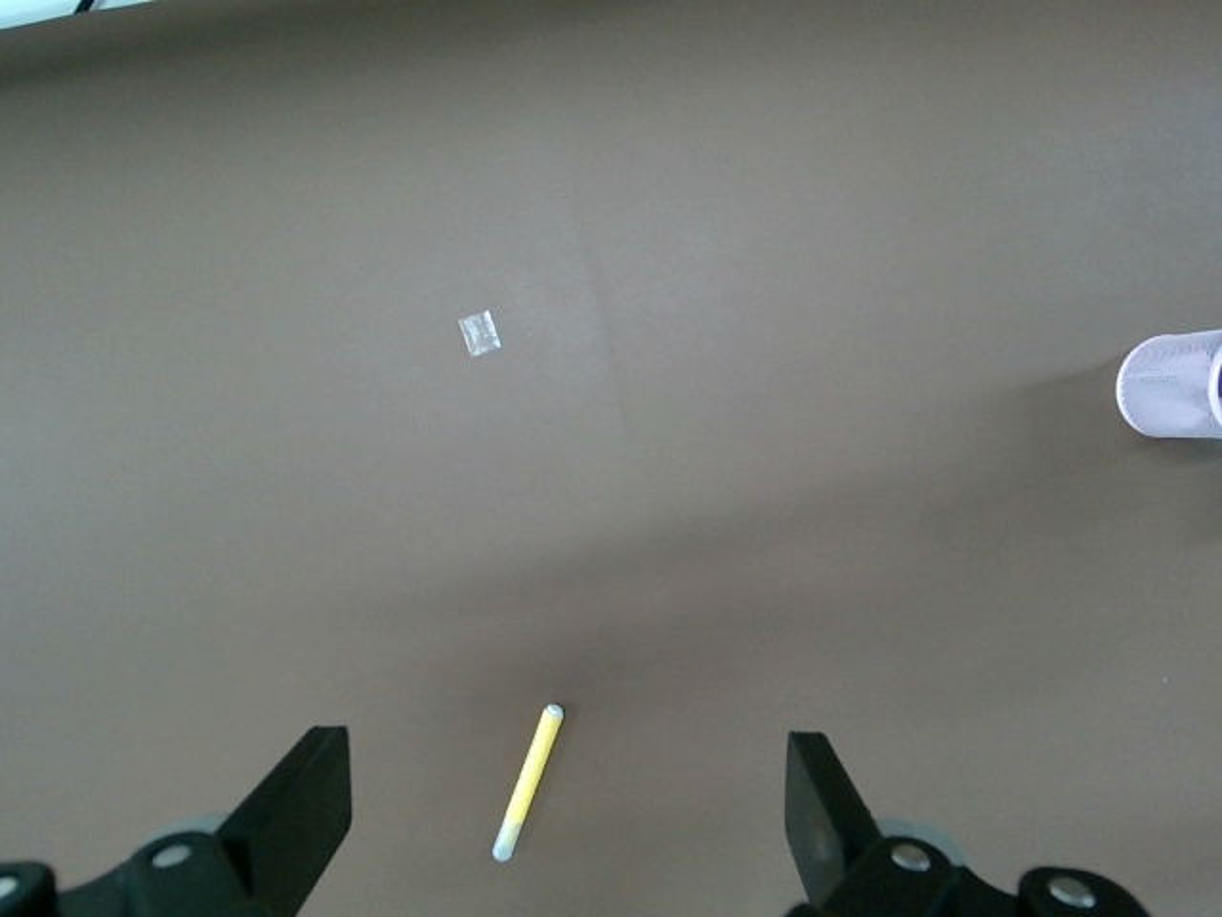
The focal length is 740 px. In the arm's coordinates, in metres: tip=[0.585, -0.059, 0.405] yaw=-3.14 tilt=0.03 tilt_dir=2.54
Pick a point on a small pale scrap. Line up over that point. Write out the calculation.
Small pale scrap: at (480, 335)
Where the gripper would land: (590, 491)
Gap right in the picture ~ -0.081 m
Gap up in the picture ~ 0.120 m
Picture right, in the arm's axes = (cos(yaw), sin(yaw)) = (cos(-3.14), sin(-3.14)) = (-1.000, -0.002)
Picture up, in the arm's axes = (-sin(yaw), cos(yaw)) = (0.002, -1.000)
Move = gap right * picture right + gap up * picture up = -0.081 * (-1.000, -0.002) + 0.120 * (0.002, -1.000) = (0.081, -0.120) m
Target = tip + move = (0.585, -0.059) + (0.081, -0.120) = (0.666, -0.179) m
Length of the move = sqrt(0.081**2 + (-0.120)**2) = 0.145 m
Lined up already (within 0.02 m)? 0.145 >= 0.02, so no
